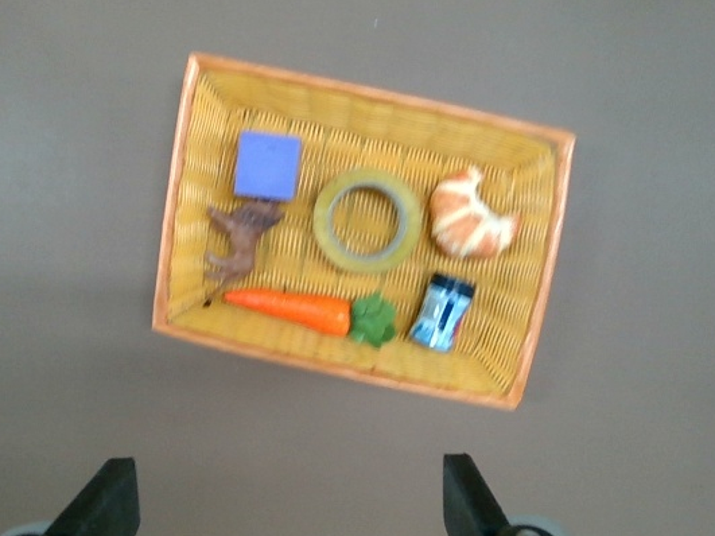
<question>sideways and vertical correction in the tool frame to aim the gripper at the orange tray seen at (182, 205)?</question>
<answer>The gripper should go 0.132 meters to the left and 0.087 meters up.</answer>
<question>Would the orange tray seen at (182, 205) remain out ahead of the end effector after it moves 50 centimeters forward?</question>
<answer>no</answer>
